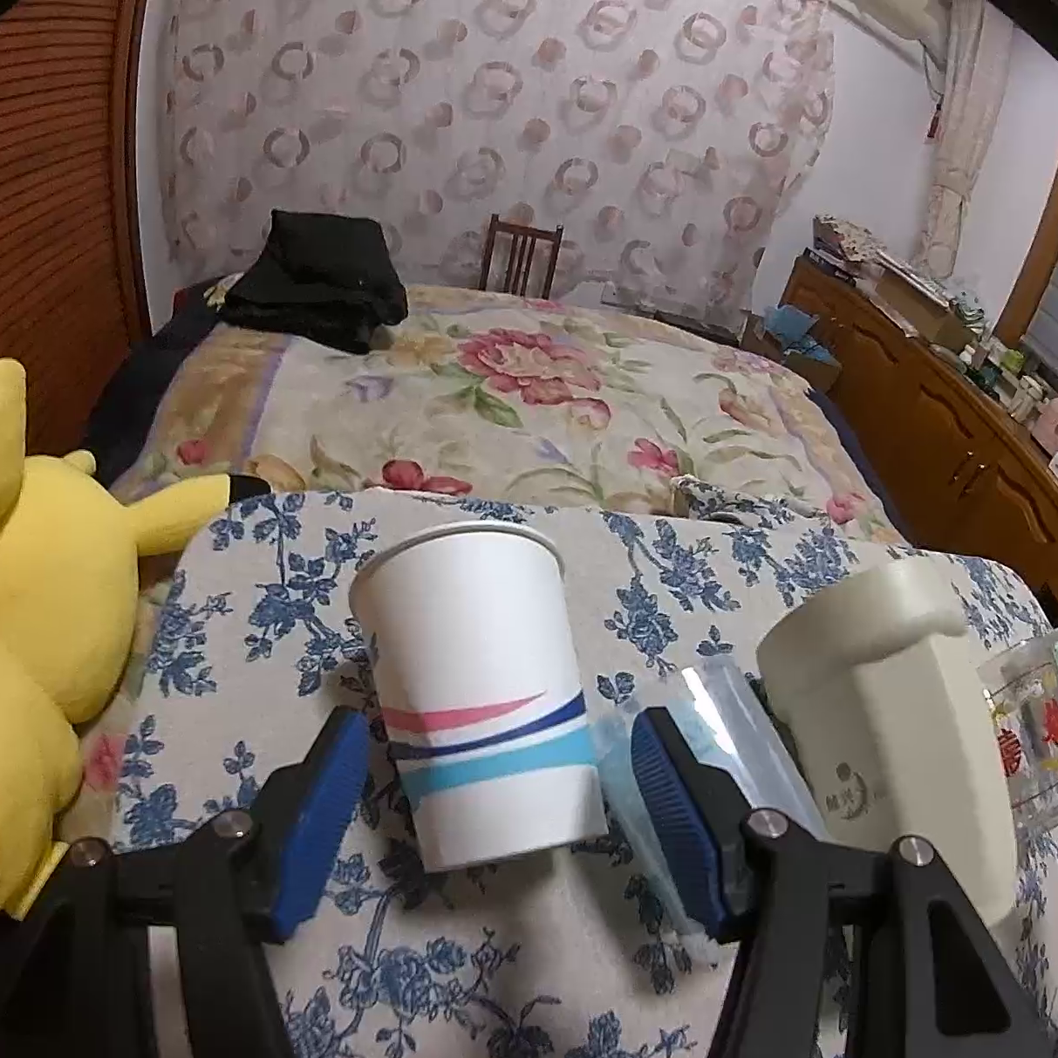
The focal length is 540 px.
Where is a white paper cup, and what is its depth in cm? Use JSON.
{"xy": [482, 690], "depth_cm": 12.4}
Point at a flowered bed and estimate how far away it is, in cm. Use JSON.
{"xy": [526, 402], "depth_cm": 83.1}
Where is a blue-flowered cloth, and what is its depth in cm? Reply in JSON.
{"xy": [491, 1030], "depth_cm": 11.2}
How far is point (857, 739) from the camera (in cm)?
13.6
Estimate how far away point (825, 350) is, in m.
1.554
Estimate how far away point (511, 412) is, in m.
0.807
